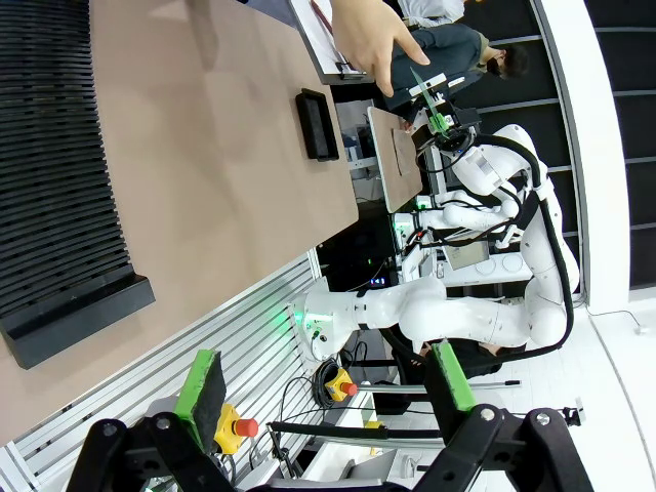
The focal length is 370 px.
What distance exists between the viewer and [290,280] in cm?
103.6

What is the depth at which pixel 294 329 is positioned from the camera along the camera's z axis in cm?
101.5

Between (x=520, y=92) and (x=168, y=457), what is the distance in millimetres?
4918

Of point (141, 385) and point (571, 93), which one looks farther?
point (571, 93)

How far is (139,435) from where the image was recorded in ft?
0.306

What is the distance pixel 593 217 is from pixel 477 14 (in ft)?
9.353

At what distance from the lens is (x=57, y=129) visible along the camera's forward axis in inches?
12.21

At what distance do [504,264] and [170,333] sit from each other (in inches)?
171.24

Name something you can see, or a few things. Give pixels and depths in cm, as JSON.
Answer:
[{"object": "tray", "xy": [316, 123], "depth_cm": 92.9}]

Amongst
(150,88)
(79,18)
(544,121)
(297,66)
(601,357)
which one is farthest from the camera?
(544,121)

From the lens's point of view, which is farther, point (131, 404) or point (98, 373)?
point (131, 404)

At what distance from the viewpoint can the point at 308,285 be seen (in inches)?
43.99

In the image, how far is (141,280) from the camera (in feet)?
1.257

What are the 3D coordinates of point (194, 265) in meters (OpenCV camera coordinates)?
(-0.195, 0.021, 0.520)

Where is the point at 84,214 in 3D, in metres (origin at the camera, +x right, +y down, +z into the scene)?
(-0.262, -0.040, 0.341)

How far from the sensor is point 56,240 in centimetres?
30.7

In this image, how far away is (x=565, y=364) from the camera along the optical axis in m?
3.277

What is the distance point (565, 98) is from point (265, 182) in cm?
439.7
